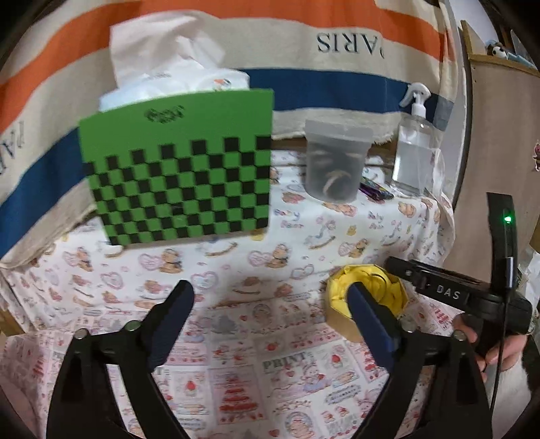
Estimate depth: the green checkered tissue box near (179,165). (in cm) 15.3
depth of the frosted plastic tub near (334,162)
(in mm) 239
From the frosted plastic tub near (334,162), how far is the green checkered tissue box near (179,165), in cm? 17.8
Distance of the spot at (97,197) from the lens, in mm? 142
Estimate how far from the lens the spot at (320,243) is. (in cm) 26.7
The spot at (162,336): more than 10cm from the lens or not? nope
